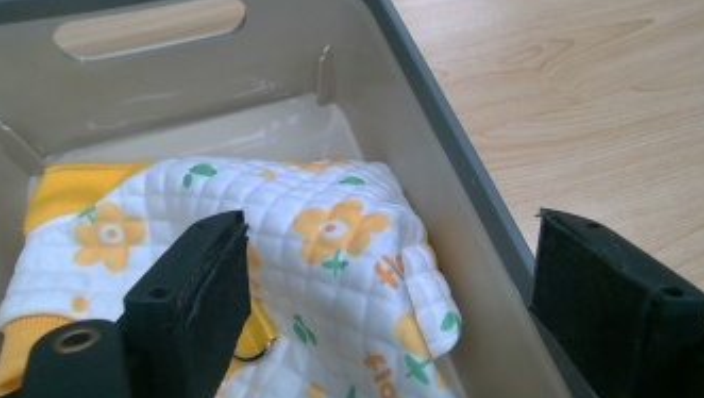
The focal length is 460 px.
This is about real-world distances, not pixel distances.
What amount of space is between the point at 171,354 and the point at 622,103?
317mm

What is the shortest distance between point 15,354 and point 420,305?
0.145 m

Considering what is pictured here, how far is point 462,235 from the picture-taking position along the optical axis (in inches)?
6.77

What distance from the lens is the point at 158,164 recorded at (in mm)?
196

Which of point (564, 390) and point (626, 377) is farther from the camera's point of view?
point (564, 390)

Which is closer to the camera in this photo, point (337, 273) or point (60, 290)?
point (337, 273)

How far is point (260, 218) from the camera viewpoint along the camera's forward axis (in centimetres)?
15.8

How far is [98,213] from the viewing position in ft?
0.629

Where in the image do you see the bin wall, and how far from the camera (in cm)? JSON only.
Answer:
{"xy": [447, 173], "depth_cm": 17.3}

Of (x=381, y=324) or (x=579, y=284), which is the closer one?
(x=579, y=284)

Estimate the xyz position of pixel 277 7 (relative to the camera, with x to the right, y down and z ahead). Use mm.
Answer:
(-35, -90, 221)

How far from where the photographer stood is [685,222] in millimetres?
261

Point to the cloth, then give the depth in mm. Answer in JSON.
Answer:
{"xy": [320, 279], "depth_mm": 138}

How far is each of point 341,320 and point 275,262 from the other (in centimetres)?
3.1

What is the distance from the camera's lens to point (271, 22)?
0.226 m

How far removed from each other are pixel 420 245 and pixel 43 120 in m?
0.191

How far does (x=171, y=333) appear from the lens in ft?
0.216

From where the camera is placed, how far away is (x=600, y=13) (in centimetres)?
33.8

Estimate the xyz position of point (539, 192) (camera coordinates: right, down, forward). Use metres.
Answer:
(0.106, -0.003, 0.262)
